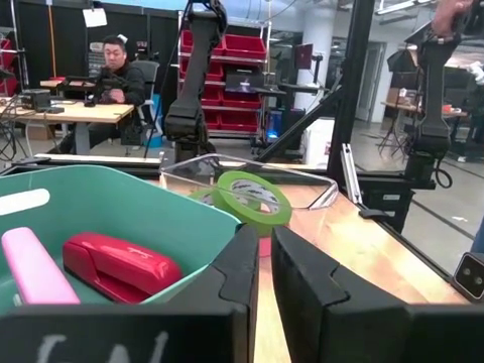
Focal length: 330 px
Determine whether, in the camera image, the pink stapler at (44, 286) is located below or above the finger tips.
In the camera image, the pink stapler at (44, 286) is below the finger tips.
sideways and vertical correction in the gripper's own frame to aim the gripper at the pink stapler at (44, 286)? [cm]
The alignment correction needed for the pink stapler at (44, 286) in the tool frame is 16.6 cm to the left and 11.2 cm down.
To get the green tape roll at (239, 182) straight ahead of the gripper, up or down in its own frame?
For pointing at the green tape roll at (239, 182), the required vertical shift in the gripper's frame is down.
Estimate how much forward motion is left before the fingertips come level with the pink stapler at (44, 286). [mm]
The pink stapler at (44, 286) lies ahead of the gripper tips, along the gripper axis, by 122 mm.
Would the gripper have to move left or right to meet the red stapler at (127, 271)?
The lateral correction needed for the red stapler at (127, 271) is to the left.
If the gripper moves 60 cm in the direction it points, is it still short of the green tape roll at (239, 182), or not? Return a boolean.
False
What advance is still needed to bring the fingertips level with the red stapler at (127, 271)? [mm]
Looking down the gripper's axis, the fingertips are behind the red stapler at (127, 271) by 181 mm.
